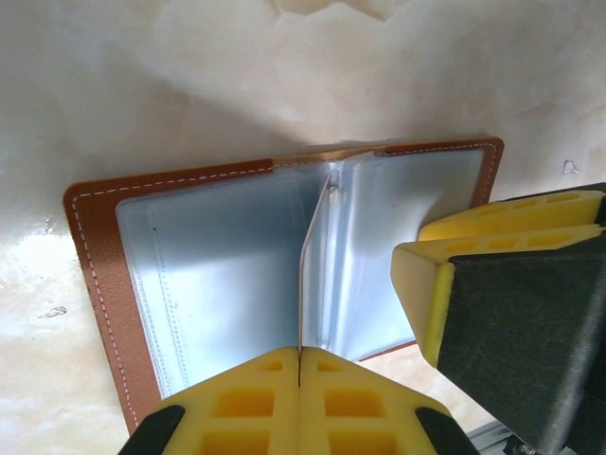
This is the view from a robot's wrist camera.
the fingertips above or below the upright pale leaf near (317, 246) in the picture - Below.
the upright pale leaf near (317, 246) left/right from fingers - 7 millimeters right.
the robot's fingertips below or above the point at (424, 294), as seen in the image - Below.
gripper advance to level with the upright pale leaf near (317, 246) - 54 millimeters.
